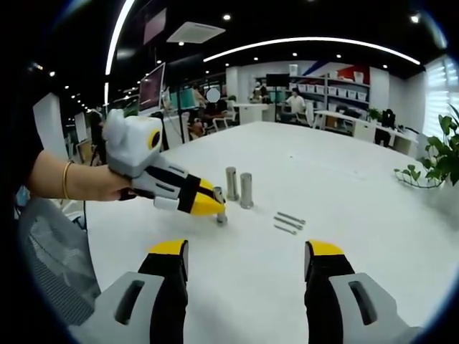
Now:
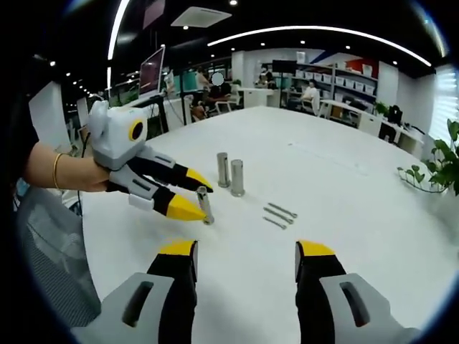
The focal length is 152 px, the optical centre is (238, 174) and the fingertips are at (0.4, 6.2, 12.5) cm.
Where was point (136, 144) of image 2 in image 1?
[153, 153]
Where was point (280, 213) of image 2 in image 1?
[289, 221]
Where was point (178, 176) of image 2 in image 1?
[193, 185]
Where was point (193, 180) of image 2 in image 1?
[207, 189]
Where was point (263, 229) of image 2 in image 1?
[273, 236]
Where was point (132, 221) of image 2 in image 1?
[142, 231]
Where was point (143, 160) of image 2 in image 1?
[158, 169]
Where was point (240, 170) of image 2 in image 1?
[249, 183]
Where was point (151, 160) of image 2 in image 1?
[165, 170]
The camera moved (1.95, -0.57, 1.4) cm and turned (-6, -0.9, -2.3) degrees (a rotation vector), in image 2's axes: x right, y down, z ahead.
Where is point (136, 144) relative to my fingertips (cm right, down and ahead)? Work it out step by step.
Match in image 1: (153, 153)
Lens distortion: too large to triangulate
Depth ≈ 15.7 cm
Right of the camera ≈ -12.9 cm
Down from the camera ≈ -3.8 cm
Offset = (right, down, depth) - fingertips = (-12.9, -3.8, 15.7) - (0.4, 6.2, 12.5) = (-13.3, -10.0, 3.2) cm
Between the fingers? no
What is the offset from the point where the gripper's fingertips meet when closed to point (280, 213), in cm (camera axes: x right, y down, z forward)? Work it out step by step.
Match in image 1: (289, 221)
Lens distortion: small
With the camera's turn undone = (289, 221) rotated by (6, 0.9, 2.3) degrees = (289, 206)
Shift in x = 289 - 280 = 9 px, too small to triangulate
Depth ≈ 22.9 cm
Right of the camera ≈ 6.5 cm
Down from the camera ≈ 6.2 cm
Offset = (right, down, depth) - fingertips = (6.5, 6.2, 22.9) - (0.4, 6.2, 12.5) = (6.1, 0.0, 10.4) cm
Between the fingers? no
